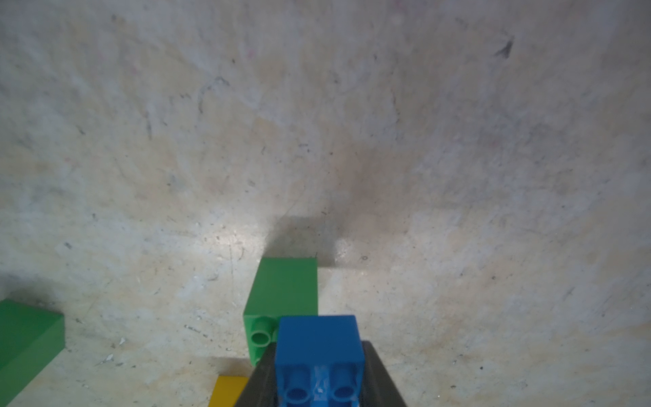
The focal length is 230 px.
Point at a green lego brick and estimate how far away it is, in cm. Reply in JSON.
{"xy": [283, 294], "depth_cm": 10.8}
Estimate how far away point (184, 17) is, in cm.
8.4
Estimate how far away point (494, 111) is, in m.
0.099
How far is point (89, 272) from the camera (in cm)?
13.3
